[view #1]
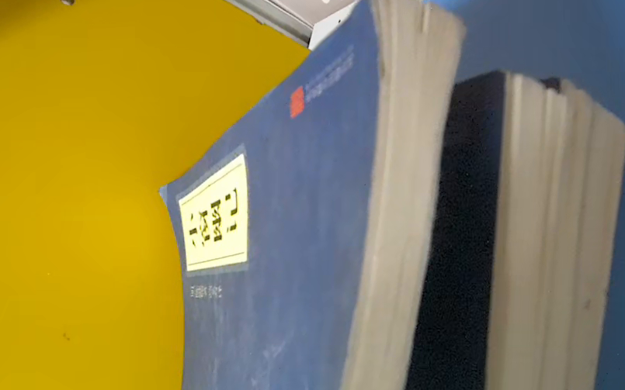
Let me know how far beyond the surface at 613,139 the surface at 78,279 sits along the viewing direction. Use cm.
10.3 cm

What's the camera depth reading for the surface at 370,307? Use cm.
7.7 cm

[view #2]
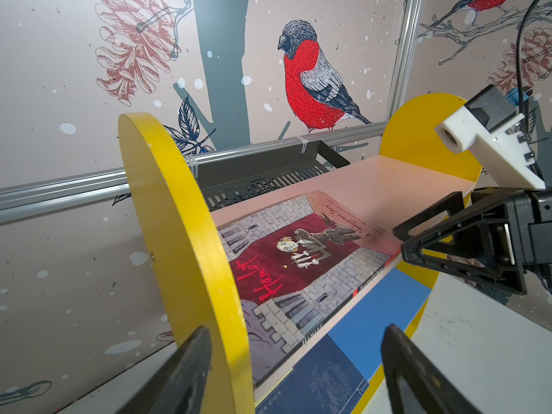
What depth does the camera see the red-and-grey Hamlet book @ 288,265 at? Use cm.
21.3 cm

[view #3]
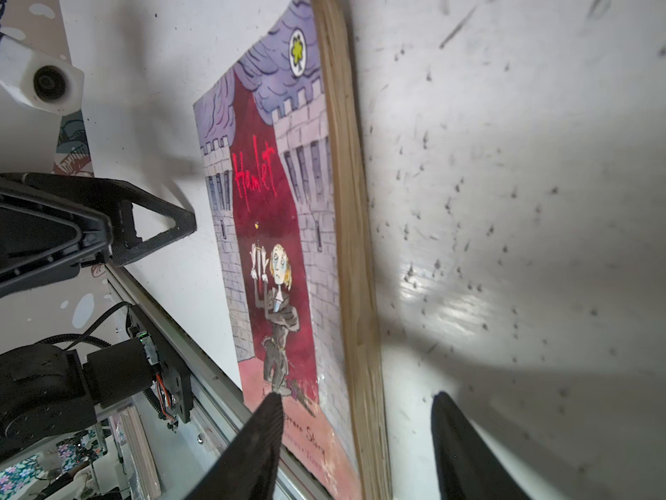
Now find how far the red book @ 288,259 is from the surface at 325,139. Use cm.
6.0 cm

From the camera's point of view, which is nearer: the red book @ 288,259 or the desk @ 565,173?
The desk

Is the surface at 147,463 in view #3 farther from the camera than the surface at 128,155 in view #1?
Yes

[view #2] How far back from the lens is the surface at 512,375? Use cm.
49.9 cm

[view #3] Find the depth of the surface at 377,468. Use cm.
11.9 cm

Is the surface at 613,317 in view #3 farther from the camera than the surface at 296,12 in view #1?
No

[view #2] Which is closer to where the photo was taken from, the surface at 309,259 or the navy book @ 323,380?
The surface at 309,259

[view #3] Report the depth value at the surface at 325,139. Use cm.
9.3 cm

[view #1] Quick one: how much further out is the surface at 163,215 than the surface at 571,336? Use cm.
13.9 cm

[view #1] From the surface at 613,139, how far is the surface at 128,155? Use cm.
20.0 cm

